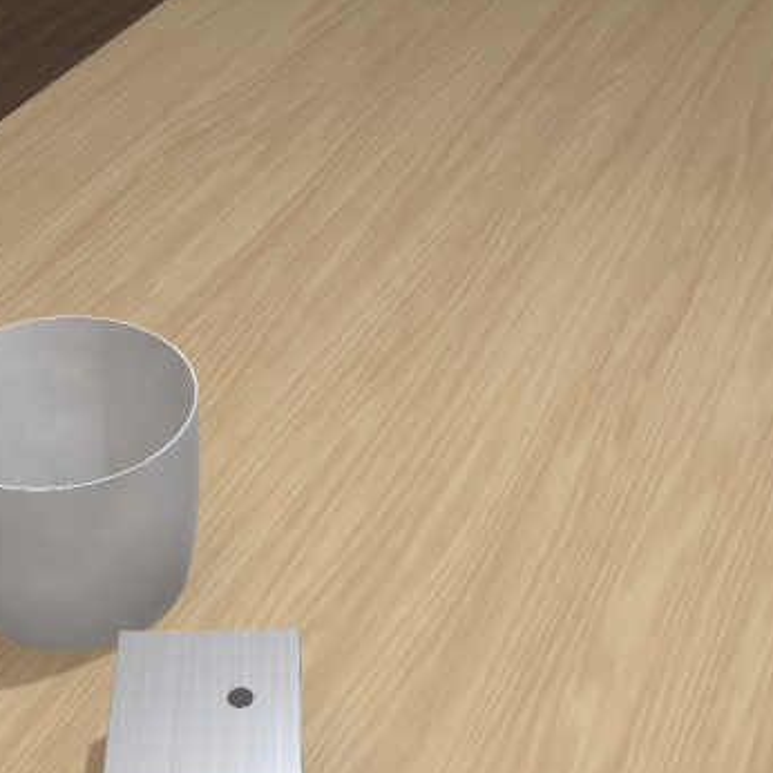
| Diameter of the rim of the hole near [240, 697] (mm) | 10 millimetres |
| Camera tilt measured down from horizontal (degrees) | 38° |
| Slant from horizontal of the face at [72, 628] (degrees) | 81° |
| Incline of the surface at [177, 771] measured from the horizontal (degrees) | 0° |
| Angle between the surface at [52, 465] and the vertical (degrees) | 9° |
